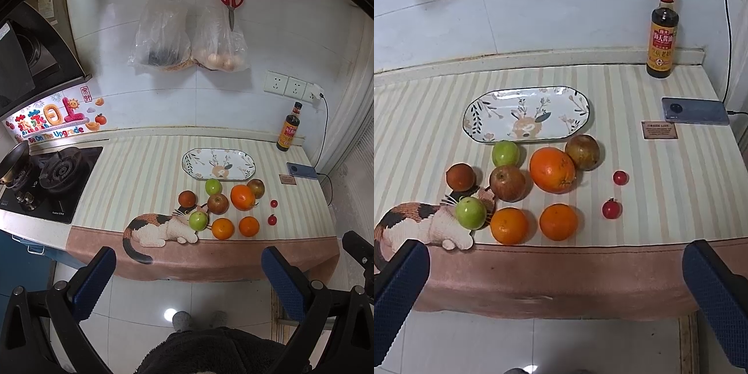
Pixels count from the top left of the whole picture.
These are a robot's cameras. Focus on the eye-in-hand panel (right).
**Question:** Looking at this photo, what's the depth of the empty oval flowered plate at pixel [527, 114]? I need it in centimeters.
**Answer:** 67.7 centimeters

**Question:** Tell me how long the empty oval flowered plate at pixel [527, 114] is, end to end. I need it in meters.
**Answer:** 0.291 meters

